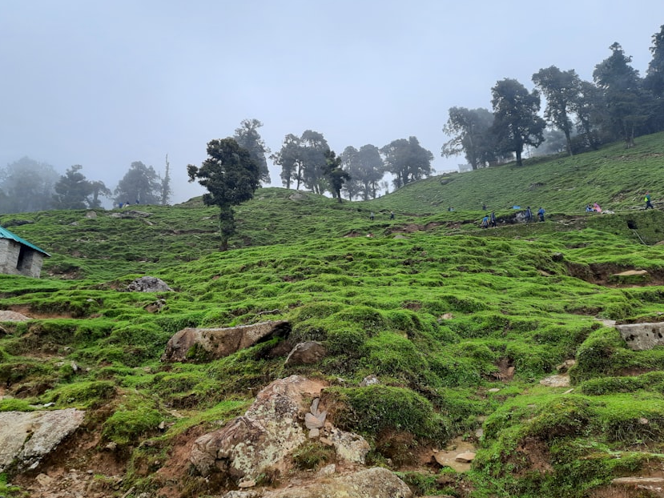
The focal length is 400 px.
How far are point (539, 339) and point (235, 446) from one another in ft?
29.9

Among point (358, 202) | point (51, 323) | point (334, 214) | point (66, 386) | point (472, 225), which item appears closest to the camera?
point (66, 386)

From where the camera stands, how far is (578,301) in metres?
15.6

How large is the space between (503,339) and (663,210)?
30.2 meters

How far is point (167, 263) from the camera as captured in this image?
120 feet

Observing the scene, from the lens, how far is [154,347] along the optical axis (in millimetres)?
13602

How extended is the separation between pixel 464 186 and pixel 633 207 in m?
38.3

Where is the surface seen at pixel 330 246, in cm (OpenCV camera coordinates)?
(-20, -12, 2976)

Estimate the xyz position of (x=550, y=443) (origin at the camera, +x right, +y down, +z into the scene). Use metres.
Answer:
(3.54, 3.19, 6.71)

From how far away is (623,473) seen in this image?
18.3 feet

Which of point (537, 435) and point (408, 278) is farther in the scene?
point (408, 278)

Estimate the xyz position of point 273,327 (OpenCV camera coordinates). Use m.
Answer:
(-1.78, 2.37, 11.83)

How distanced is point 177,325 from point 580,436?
12973mm

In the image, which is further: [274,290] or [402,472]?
[274,290]

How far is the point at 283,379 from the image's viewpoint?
8.95 m

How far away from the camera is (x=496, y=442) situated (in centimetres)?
743

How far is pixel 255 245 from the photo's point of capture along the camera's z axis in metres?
43.7

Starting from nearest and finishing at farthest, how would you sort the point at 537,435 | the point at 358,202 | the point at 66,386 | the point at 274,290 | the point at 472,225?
the point at 537,435 < the point at 66,386 < the point at 274,290 < the point at 472,225 < the point at 358,202

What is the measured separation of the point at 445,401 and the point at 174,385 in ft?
22.8

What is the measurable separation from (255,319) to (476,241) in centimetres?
1785

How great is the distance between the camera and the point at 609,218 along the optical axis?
3316 cm

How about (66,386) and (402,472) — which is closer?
(402,472)

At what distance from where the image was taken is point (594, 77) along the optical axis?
80.3 m
